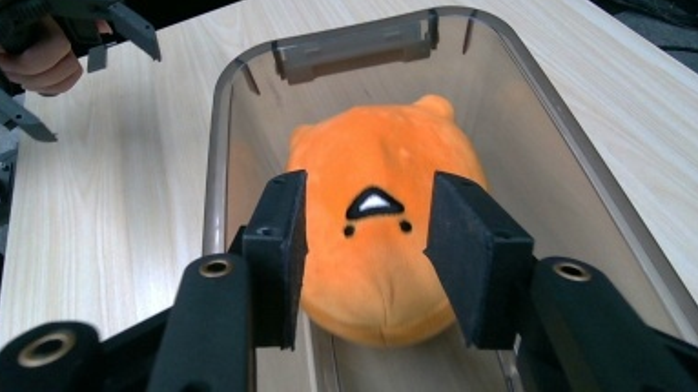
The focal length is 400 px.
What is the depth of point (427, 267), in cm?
17.7
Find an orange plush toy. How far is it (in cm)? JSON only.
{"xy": [370, 154], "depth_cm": 19.9}
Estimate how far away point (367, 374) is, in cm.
24.4
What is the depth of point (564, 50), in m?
0.377
